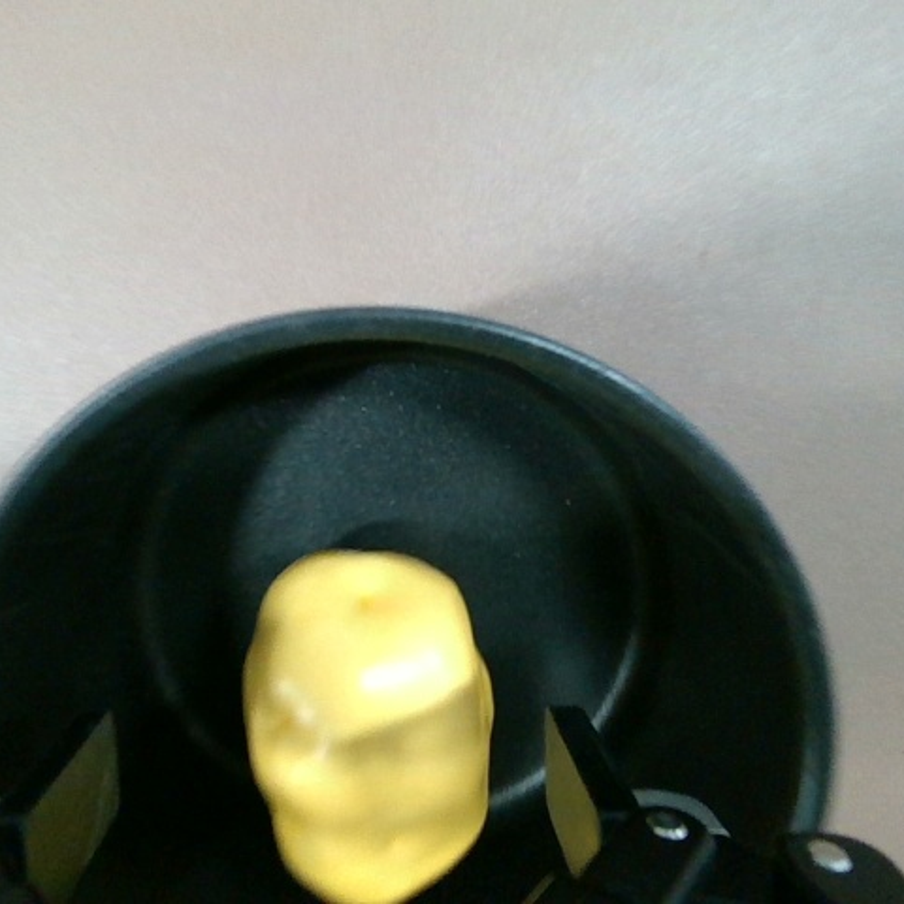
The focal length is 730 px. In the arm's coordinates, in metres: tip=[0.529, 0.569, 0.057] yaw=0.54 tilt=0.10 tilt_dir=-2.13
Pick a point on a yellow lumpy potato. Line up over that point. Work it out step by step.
Yellow lumpy potato: at (366, 741)
Spot straight below the gripper: (335, 705)
Error right in the image ≈ 0.007 m
Error up in the image ≈ -0.008 m
Image right, in the arm's axes = (cos(yaw), sin(yaw)) = (cos(0.54), sin(0.54)) = (0.858, 0.514)
Image up, in the arm's axes = (-sin(yaw), cos(yaw)) = (-0.514, 0.858)
Move = error right × image right + error up × image up = 0.007 × (0.858, 0.514) + (-0.008) × (-0.514, 0.858) = (0.010, -0.003) m
New position = tip + move = (0.529, 0.569) + (0.010, -0.003) = (0.539, 0.566) m
Length of the move = √(0.010² + (-0.003)²) = 0.010 m
Already lined up (within 0.02 m)? 0.010 < 0.02, so yes
